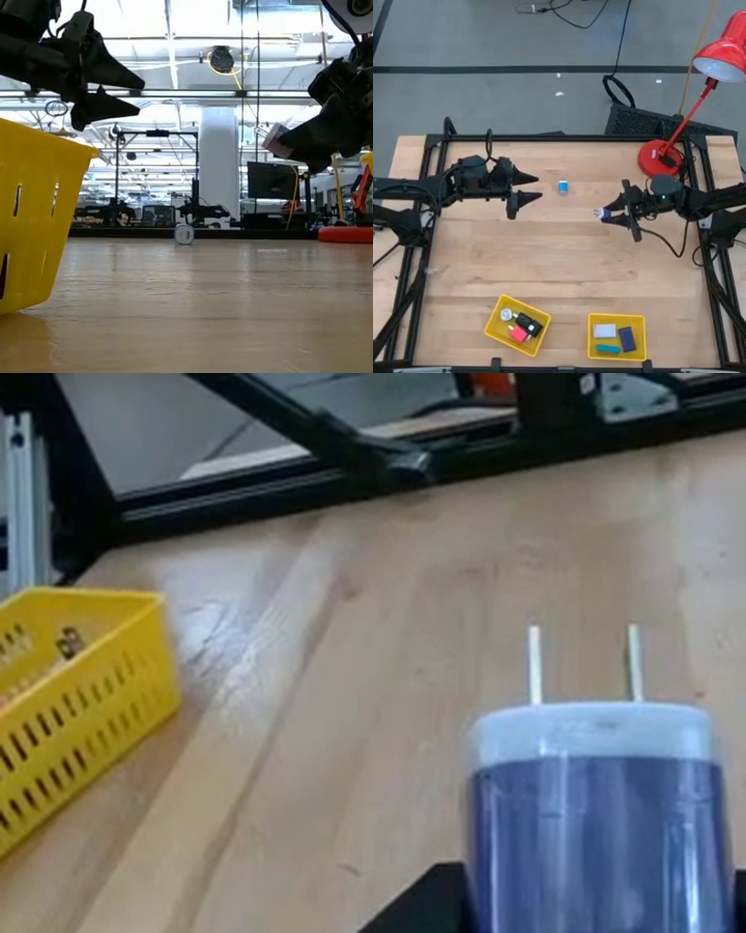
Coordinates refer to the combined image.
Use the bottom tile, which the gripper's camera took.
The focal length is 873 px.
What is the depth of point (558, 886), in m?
0.084
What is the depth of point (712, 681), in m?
0.356
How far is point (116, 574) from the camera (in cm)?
61.5
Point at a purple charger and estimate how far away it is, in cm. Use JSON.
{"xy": [600, 886], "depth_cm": 8.3}
